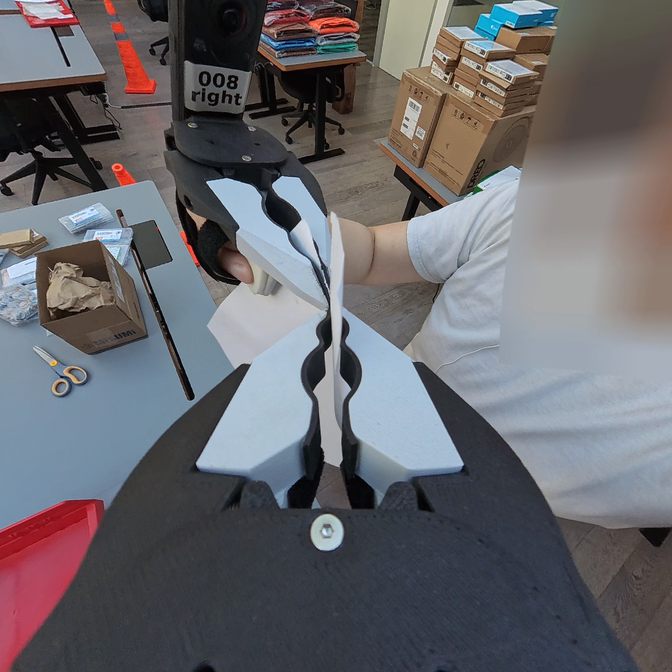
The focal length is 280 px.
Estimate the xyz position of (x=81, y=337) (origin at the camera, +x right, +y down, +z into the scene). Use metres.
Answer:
(-0.670, 0.005, 0.742)

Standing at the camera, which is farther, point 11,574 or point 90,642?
point 11,574

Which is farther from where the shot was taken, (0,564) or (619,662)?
(0,564)

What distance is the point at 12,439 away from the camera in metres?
0.693

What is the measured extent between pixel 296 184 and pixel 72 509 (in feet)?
2.213

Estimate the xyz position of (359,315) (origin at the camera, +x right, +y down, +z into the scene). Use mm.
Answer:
(156, -135, 1892)

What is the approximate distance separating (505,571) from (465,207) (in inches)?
17.06

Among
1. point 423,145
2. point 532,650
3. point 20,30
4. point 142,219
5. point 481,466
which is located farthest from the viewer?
point 20,30

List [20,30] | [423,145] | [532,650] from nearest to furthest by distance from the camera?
[532,650], [423,145], [20,30]

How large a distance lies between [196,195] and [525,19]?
71.02 inches

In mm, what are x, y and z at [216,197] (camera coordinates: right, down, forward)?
(-68, -79, 160)

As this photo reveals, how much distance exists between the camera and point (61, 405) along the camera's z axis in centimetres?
74.2

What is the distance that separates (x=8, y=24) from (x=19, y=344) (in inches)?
107.82

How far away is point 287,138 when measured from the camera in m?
2.891

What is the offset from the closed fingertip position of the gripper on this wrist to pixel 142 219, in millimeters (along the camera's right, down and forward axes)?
(-767, -450, 968)

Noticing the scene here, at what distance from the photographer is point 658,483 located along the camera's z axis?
0.813ft

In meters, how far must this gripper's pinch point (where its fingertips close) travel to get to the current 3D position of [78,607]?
0.129

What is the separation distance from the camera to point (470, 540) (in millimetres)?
49

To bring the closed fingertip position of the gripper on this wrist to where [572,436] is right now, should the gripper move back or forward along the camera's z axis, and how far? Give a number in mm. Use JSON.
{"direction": "forward", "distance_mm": 141}

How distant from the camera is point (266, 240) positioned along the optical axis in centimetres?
15.3

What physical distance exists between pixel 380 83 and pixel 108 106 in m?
3.400

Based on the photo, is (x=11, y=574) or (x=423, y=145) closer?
(x=11, y=574)

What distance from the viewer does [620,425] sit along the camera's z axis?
26.4 centimetres

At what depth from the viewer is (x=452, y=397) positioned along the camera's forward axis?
8.2 centimetres

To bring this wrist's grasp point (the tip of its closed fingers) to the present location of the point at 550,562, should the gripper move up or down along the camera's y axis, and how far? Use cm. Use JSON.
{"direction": "down", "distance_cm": 5.4}

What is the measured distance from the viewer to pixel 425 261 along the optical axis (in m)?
0.431

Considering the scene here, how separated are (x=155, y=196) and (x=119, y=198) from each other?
0.446 feet
